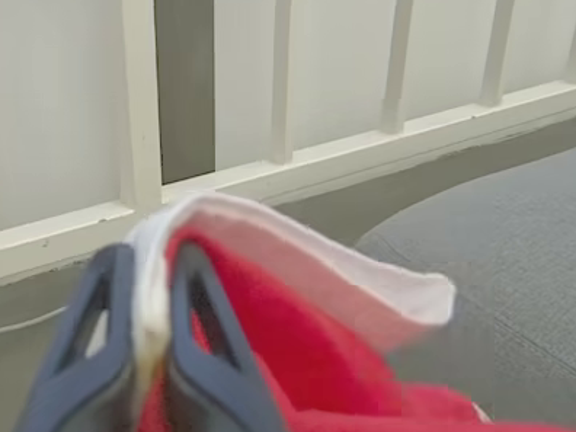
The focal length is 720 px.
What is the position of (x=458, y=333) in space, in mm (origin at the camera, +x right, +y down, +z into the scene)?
(128, 91, 588)

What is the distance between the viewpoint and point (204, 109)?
3.467ft

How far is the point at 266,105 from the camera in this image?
3.782ft

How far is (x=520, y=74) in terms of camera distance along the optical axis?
130.5 centimetres

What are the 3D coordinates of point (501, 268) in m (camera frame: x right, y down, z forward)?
(0.163, 0.041, 0.609)

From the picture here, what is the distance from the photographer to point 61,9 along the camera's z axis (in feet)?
3.02

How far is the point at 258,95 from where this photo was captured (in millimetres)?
1131

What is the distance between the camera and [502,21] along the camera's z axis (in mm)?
1078

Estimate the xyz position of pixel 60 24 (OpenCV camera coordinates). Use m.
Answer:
(-0.304, -0.264, 0.925)

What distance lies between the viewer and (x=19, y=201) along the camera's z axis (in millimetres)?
992

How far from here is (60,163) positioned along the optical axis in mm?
1014

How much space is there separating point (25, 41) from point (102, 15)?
0.372 feet

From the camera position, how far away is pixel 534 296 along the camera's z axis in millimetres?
581
